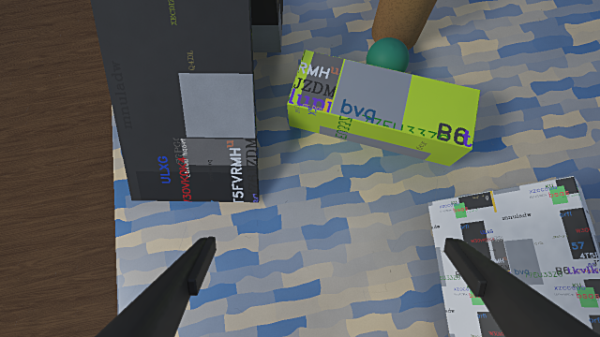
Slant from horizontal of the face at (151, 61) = 40 degrees
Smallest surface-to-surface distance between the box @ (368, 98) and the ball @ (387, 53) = 0.007 m
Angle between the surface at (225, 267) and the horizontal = 0 degrees
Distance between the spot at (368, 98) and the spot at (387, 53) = 0.049 m
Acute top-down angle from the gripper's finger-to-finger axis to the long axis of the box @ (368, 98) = 15 degrees
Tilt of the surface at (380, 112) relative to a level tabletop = 0 degrees
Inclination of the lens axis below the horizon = 73 degrees
